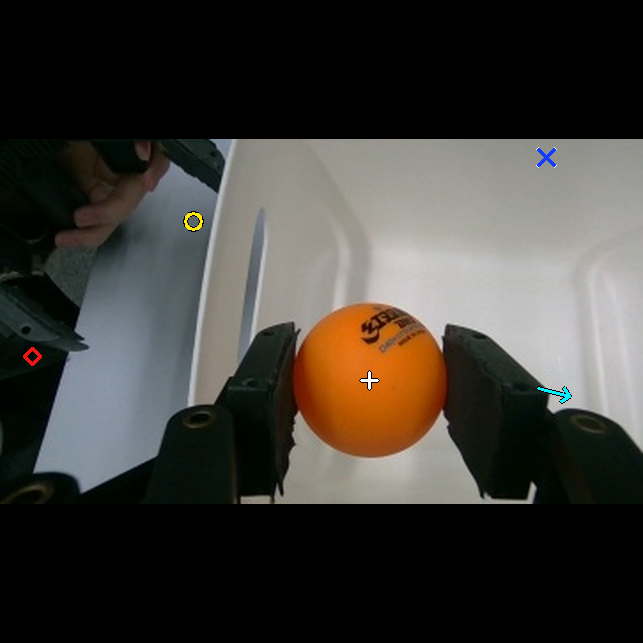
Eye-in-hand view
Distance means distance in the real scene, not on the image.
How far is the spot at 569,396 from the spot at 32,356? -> roughly 52.9 cm
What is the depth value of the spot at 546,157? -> roughly 20.4 cm
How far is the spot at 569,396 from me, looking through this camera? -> roughly 25.7 cm
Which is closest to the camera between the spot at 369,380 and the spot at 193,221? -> the spot at 369,380
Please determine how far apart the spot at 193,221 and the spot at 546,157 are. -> roughly 24.3 cm
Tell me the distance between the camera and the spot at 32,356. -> roughly 44.0 cm
